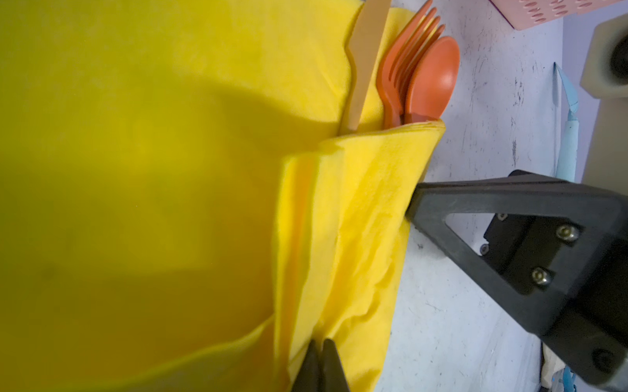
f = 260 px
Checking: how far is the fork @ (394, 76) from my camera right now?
4.7 in
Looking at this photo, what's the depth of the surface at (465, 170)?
7.7 in
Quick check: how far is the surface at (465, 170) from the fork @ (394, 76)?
4.5 in
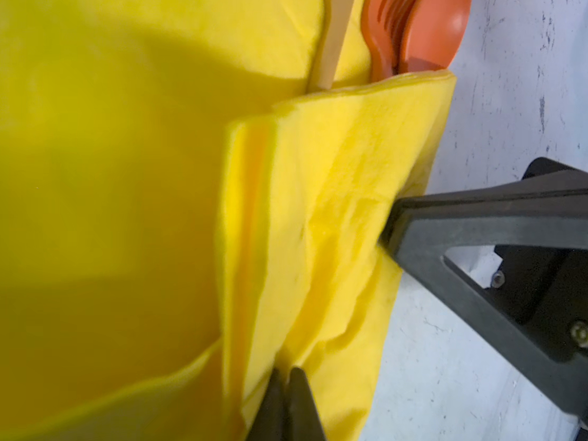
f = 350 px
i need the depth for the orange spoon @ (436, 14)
4.8 in
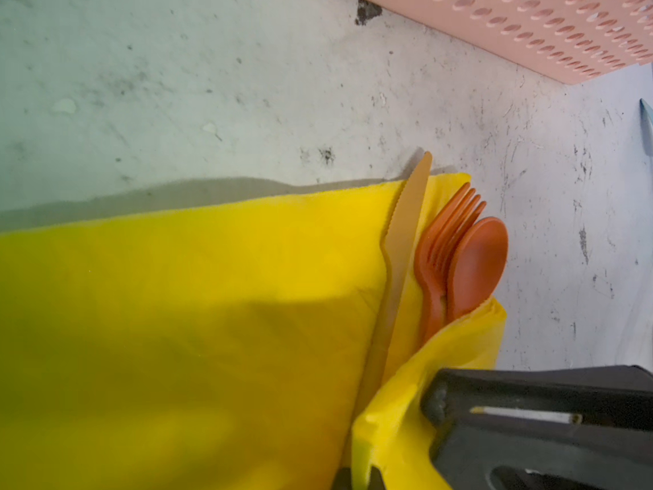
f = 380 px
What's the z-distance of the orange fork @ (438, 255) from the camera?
6.4 in
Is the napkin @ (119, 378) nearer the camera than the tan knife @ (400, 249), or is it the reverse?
the napkin
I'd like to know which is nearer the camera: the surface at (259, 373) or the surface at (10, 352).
the surface at (10, 352)
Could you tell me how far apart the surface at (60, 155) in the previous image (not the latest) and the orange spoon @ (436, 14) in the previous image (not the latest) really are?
4.9 in
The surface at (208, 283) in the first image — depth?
2.9 in
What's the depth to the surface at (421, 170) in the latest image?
6.6 in
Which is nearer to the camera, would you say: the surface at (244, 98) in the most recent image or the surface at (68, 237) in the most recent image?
the surface at (68, 237) in the most recent image
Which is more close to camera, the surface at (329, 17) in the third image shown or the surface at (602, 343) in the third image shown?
the surface at (329, 17) in the third image shown
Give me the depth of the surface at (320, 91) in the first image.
3.8 in
